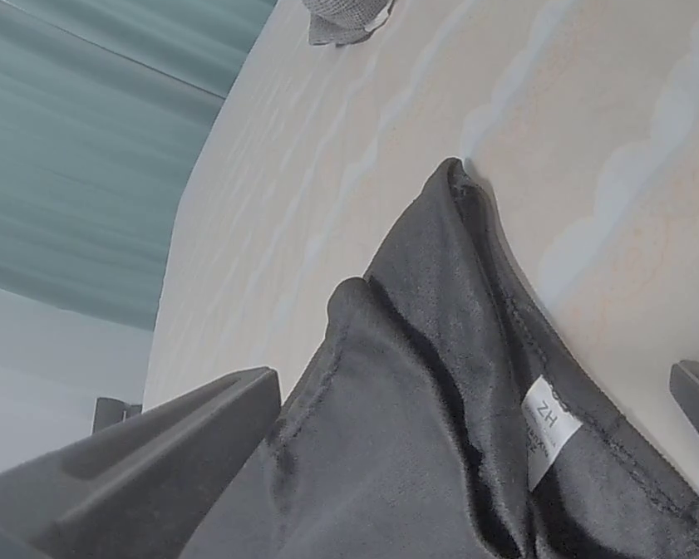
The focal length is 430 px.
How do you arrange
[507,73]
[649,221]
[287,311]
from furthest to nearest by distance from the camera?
[287,311] → [507,73] → [649,221]

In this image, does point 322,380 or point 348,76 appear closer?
point 322,380

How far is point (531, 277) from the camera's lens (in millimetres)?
130

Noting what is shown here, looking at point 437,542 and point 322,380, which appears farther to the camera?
point 322,380

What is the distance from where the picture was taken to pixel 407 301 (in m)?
0.170

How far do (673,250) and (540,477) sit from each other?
2.86 inches

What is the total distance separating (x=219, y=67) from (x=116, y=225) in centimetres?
97.4

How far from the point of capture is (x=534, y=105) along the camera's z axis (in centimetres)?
13.8

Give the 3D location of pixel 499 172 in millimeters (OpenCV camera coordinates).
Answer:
(55, -39, 149)

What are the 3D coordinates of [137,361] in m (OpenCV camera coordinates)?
(-1.221, 0.505, 2.518)

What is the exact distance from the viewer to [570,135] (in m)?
0.122

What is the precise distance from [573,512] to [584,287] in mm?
62

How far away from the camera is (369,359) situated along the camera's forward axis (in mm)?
180

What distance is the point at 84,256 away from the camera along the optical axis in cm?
214.7

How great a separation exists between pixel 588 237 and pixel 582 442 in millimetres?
57

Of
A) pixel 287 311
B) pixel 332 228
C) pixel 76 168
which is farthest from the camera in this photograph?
pixel 76 168

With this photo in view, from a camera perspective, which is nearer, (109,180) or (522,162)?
(522,162)

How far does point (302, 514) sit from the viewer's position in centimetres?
21.6

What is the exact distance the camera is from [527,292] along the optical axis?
131 millimetres

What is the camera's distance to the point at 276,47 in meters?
0.714

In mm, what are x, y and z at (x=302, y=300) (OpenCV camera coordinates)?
(-31, 14, 292)

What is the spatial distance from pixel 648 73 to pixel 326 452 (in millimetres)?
203

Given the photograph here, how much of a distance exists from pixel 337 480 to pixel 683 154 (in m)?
0.184
